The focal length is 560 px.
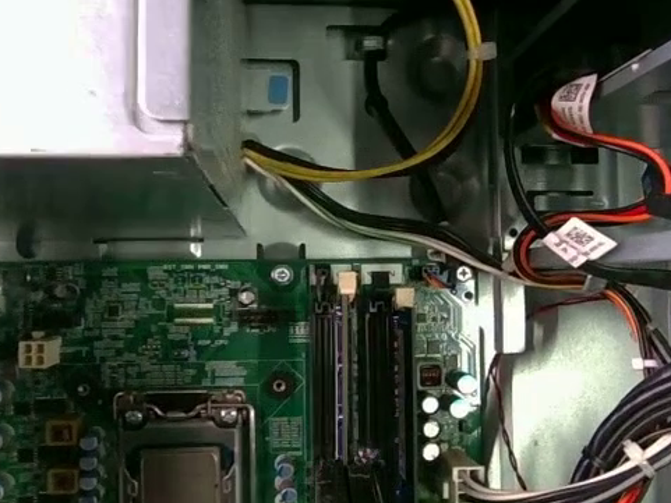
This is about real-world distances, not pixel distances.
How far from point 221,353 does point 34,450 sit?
0.080 m

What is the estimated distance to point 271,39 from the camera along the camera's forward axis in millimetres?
233

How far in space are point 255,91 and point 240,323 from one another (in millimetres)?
96

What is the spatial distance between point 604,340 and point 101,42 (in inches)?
9.36

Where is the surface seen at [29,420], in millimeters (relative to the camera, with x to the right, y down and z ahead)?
(-117, 65, 204)

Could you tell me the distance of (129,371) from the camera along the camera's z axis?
209 mm

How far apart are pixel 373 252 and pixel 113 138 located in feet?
0.529

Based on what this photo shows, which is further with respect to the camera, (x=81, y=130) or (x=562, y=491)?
(x=562, y=491)

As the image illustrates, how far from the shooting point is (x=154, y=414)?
0.676 ft

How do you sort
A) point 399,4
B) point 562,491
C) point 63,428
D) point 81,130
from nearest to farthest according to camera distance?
point 81,130 < point 562,491 < point 63,428 < point 399,4

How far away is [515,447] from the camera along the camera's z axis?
0.237m

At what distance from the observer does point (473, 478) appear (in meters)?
0.199

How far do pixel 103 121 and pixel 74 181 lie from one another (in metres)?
0.023

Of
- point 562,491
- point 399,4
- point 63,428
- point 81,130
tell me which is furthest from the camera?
point 399,4

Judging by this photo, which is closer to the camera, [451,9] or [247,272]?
[247,272]

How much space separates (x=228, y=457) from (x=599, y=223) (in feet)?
0.505

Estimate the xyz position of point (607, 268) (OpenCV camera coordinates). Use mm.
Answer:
(78, 5, 162)

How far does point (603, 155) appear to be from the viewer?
23.8 centimetres

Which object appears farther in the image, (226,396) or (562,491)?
(226,396)

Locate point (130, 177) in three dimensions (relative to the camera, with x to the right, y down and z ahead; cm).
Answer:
(-3.4, -1.2, 9.0)

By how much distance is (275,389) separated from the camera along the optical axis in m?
0.214

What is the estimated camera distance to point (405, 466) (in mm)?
207

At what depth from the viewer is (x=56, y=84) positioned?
0.075 m
